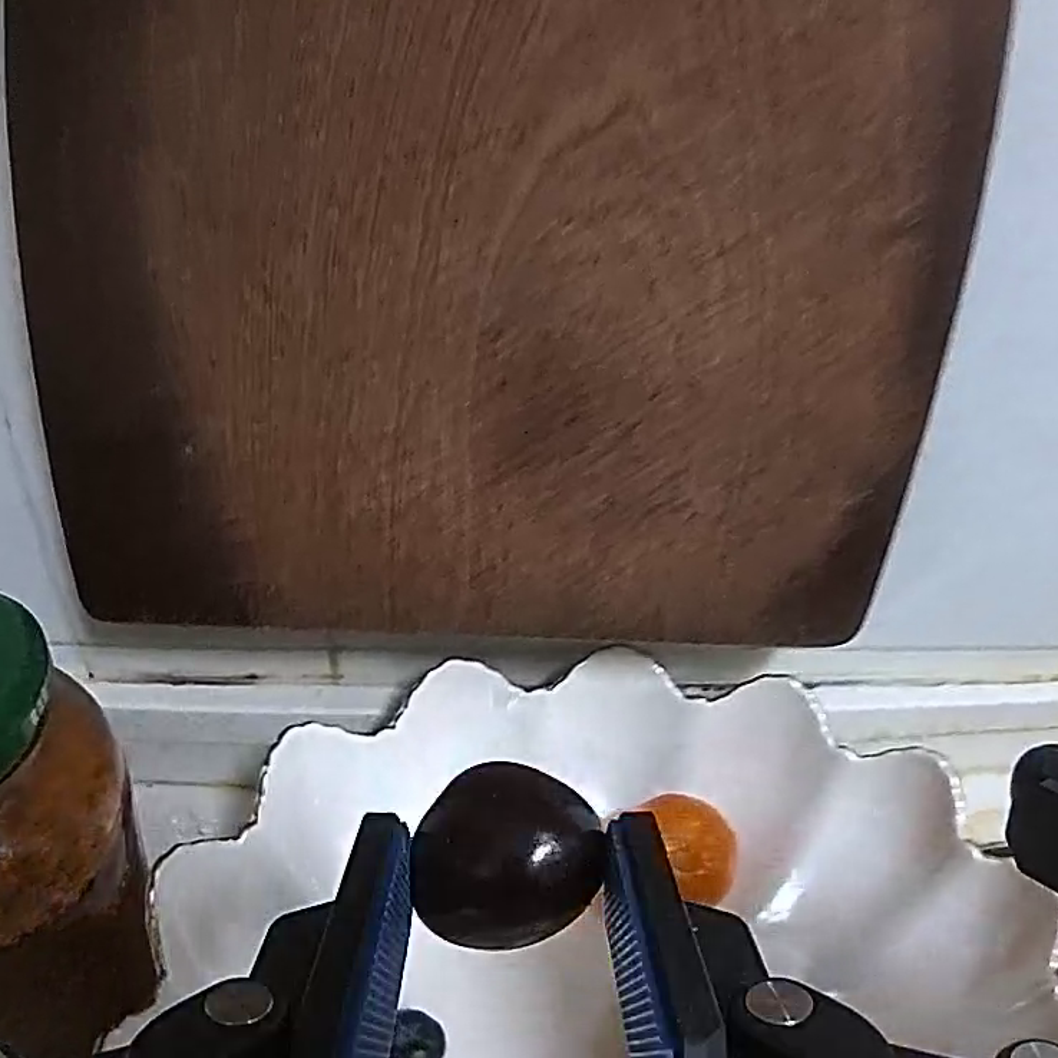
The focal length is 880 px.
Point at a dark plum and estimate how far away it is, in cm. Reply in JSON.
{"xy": [506, 859], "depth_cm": 11.8}
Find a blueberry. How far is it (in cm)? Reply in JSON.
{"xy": [417, 1041], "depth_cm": 24.8}
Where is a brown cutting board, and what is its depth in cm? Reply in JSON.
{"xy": [518, 128], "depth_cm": 19.3}
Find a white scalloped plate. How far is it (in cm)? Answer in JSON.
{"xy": [890, 902], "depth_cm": 28.1}
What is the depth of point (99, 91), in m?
0.178
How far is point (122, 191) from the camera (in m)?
0.195
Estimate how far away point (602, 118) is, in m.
0.192
